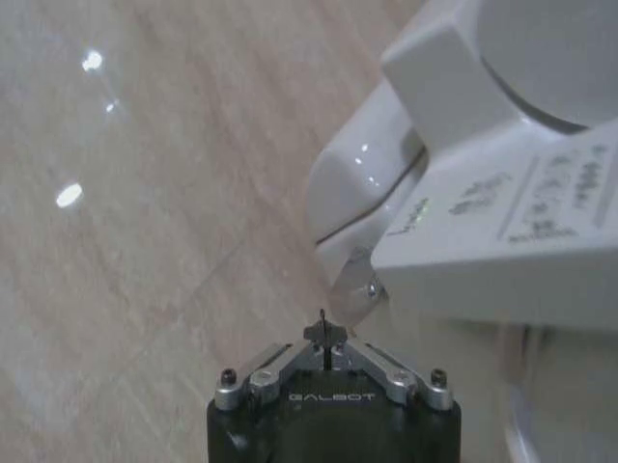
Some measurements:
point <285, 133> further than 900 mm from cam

No

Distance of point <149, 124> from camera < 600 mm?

Yes

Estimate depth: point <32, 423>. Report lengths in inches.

10.7 in

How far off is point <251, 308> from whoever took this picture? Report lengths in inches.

14.0 in

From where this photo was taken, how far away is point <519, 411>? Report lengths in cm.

21.4 cm

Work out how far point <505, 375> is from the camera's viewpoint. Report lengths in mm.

220 mm

